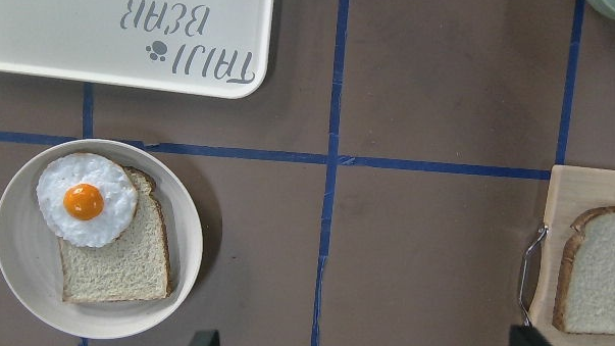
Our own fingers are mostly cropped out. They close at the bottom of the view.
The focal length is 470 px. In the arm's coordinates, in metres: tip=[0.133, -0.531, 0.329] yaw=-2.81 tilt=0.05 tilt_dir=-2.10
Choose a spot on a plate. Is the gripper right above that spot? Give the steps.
Plate: pixel (29, 249)
Going straight down, the gripper lands at: (328, 204)
Gap right in the picture ≈ -0.301 m
Gap up in the picture ≈ -0.037 m
Picture right, in the arm's axes = (cos(yaw), sin(yaw)) = (cos(-2.81), sin(-2.81)) = (-0.946, -0.326)
Picture up, in the arm's axes = (-sin(yaw), cos(yaw)) = (0.326, -0.946)
Move = gap right × picture right + gap up × picture up = -0.301 × (-0.946, -0.326) + (-0.037) × (0.326, -0.946) = (0.273, 0.133) m
Target = tip + move = (0.133, -0.531) + (0.273, 0.133) = (0.406, -0.398) m
Length of the move = √(0.273² + 0.133²) = 0.304 m
Lined up (within 0.02 m)? 0.304 ≥ 0.02, so no
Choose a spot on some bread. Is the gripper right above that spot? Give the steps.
Bread: pixel (604, 284)
Going straight down, the gripper lands at: (328, 204)
Gap right in the picture ≈ 0.282 m
Gap up in the picture ≈ -0.088 m
Picture right, in the arm's axes = (cos(yaw), sin(yaw)) = (cos(-2.81), sin(-2.81)) = (-0.946, -0.326)
Picture up, in the arm's axes = (-sin(yaw), cos(yaw)) = (0.326, -0.946)
Move = gap right × picture right + gap up × picture up = 0.282 × (-0.946, -0.326) + (-0.088) × (0.326, -0.946) = (-0.295, -0.009) m
Target = tip + move = (0.133, -0.531) + (-0.295, -0.009) = (-0.162, -0.540) m
Length of the move = √((-0.295)² + (-0.009)²) = 0.295 m
Lined up (within 0.02 m)? 0.295 ≥ 0.02, so no
